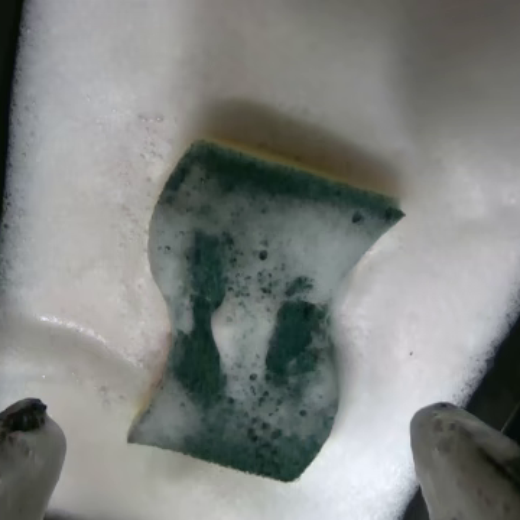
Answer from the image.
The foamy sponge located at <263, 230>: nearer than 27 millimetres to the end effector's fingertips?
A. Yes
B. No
B

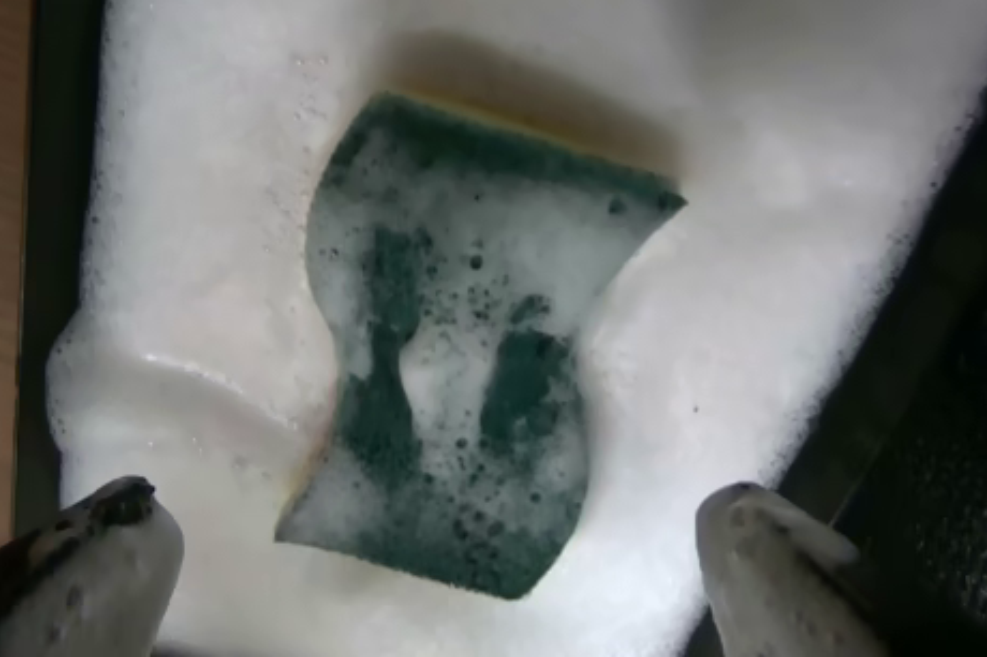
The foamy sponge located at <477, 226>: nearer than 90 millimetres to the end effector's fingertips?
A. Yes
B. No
A

